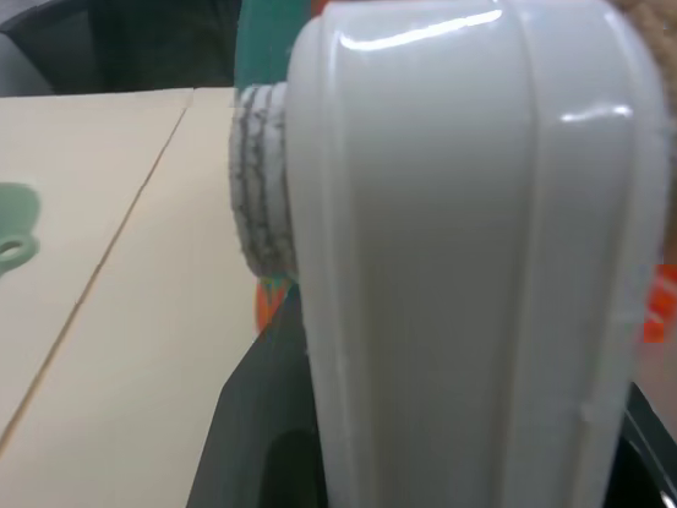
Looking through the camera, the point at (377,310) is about 2.4 inches away.
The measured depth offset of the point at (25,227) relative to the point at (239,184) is 14.1 inches.
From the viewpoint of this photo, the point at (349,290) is 2.3 inches away.
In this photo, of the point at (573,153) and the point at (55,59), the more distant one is the point at (55,59).
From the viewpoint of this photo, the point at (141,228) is 16.4 inches away.
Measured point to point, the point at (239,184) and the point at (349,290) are 0.8 inches apart.
